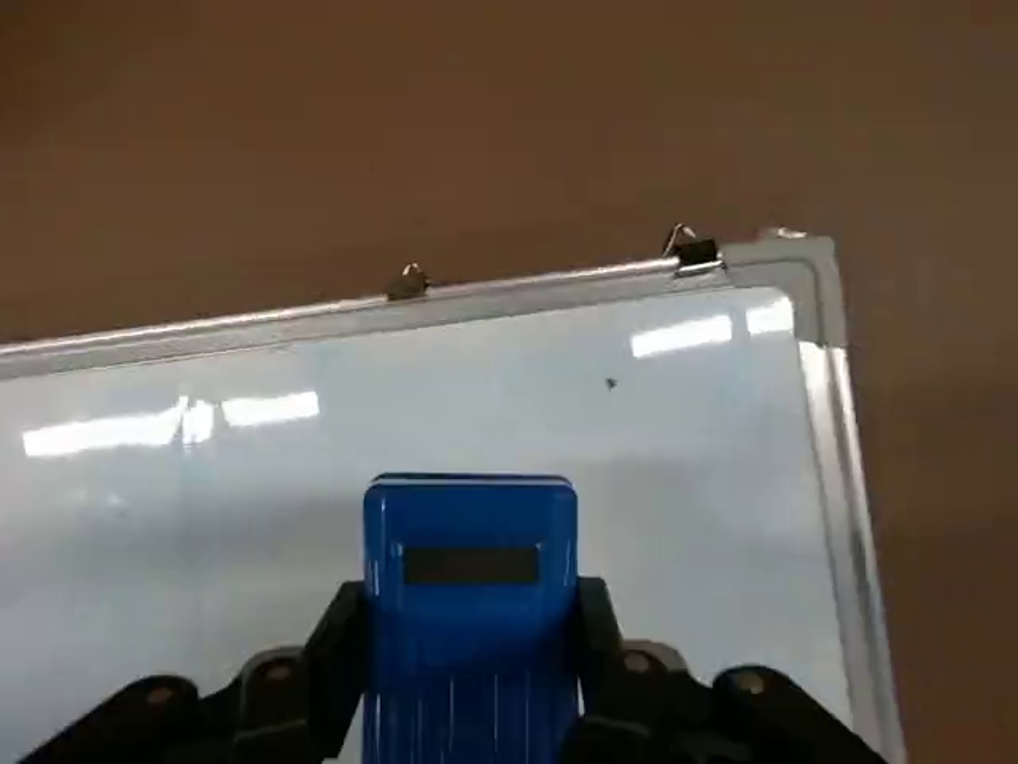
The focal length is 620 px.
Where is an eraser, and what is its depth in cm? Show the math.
Position in the image: (470, 573)
Endpoints: (373, 618), (565, 618)
Apparent size = 565 - 373 = 192 px
Real size ≈ 4.3 cm
Depth = focal length × real size / apparent size = 620 × 4.3 / 192 = 13.9 cm
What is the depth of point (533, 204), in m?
0.27
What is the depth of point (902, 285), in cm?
25.5
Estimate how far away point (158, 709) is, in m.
0.10
